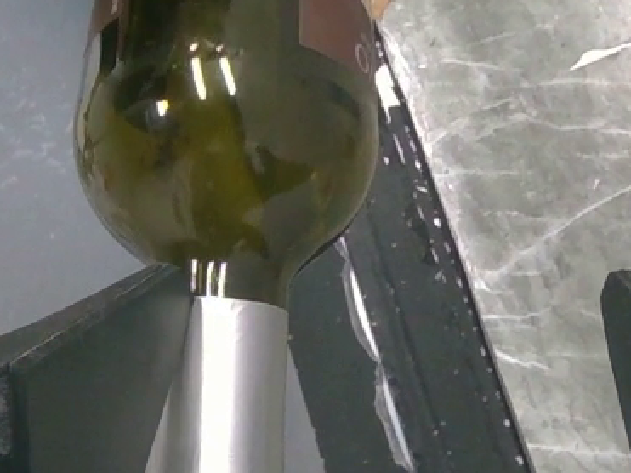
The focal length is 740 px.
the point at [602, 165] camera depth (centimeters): 40
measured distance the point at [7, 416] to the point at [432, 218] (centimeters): 36
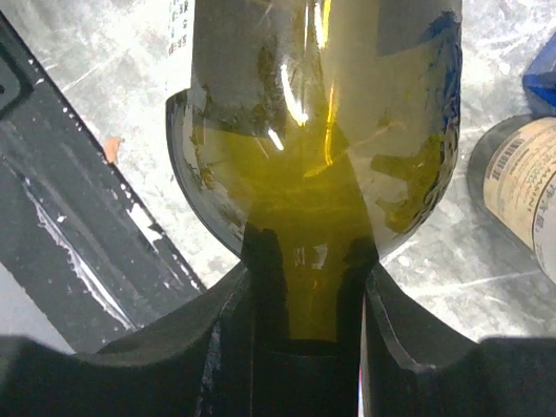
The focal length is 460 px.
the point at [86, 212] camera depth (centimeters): 35
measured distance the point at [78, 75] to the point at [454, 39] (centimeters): 29
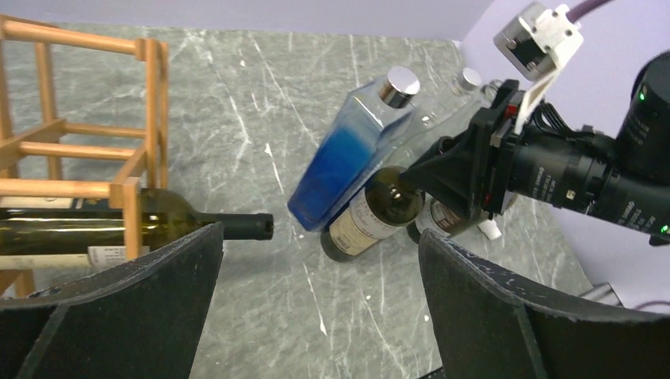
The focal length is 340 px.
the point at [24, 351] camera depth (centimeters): 6
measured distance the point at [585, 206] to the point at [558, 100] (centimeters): 65
